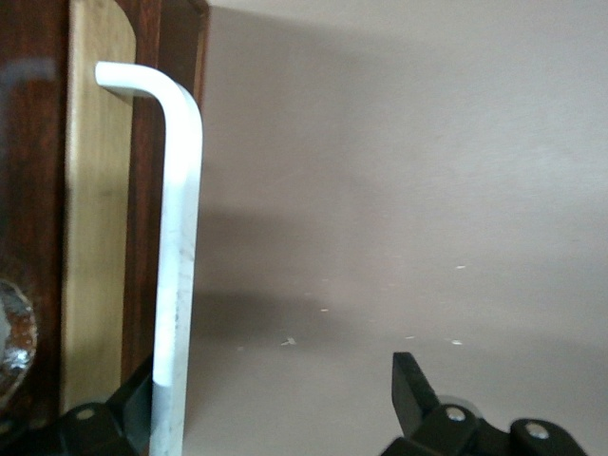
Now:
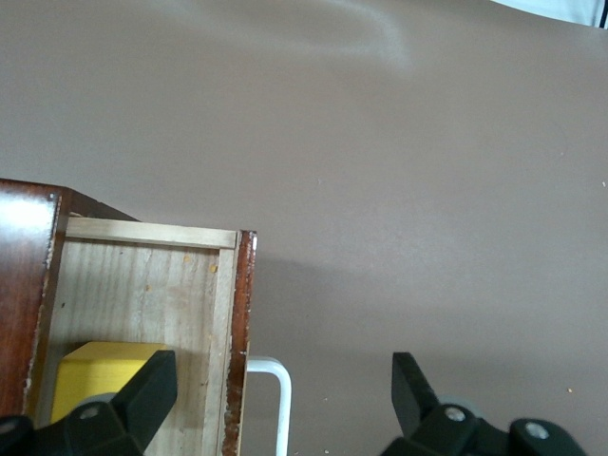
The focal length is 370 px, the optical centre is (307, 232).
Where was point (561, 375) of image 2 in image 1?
out of view
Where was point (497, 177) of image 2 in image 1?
out of view
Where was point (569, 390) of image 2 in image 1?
out of view
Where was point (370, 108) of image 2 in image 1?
out of view
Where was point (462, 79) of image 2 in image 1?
out of view
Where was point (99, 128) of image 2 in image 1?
out of view
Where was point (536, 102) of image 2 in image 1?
out of view
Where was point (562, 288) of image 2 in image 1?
out of view
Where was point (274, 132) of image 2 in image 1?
out of view
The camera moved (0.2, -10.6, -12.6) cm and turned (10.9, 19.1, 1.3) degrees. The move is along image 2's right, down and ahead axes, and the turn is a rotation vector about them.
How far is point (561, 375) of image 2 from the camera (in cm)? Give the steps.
In image 1: out of view, so can't triangulate
Depth: about 44.6 cm
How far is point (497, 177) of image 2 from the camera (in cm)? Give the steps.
In image 1: out of view, so can't triangulate
Depth: about 45.0 cm
